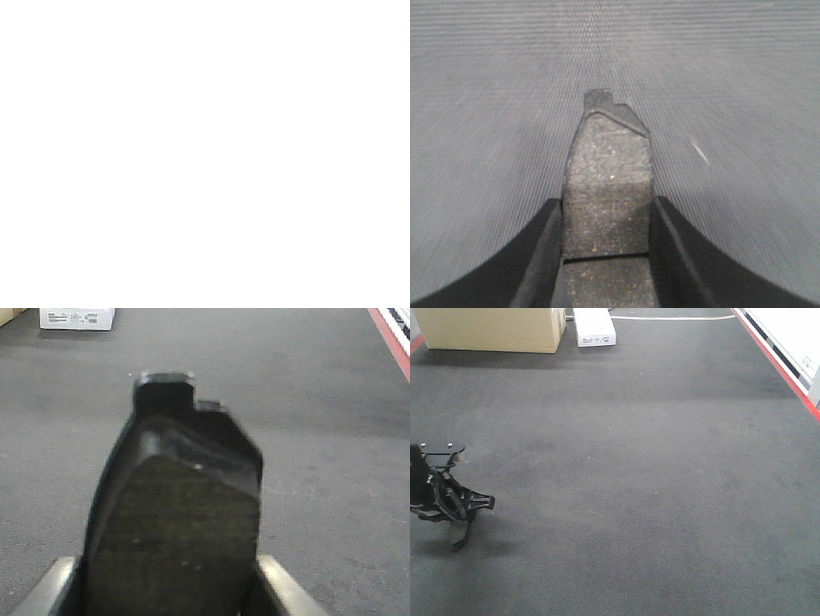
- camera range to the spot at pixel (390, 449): 73.2 centimetres
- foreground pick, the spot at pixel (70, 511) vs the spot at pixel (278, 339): the spot at pixel (70, 511)
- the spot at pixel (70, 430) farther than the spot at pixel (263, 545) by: 17.6 centimetres
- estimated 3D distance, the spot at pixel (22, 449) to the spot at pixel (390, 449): 47.0 centimetres
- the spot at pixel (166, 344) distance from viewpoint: 103.4 centimetres
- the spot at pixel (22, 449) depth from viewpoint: 67.7 centimetres
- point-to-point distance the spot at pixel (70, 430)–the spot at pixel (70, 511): 18.1 centimetres
